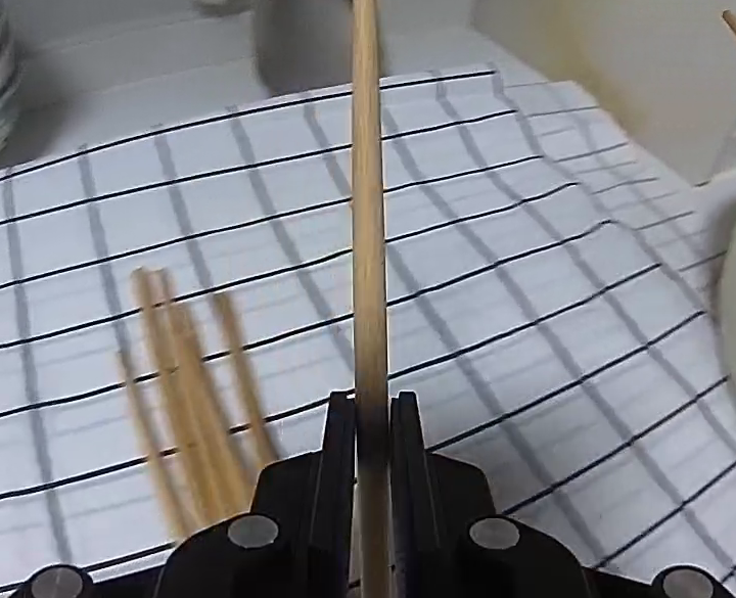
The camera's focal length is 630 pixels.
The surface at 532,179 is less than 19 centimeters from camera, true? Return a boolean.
false
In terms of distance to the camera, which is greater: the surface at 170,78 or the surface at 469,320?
the surface at 170,78
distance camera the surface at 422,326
approx. 29.9 centimeters
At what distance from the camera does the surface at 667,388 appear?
approx. 28.1 centimeters
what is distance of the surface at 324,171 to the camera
approx. 36.4 centimeters
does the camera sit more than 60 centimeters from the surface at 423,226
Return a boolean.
false
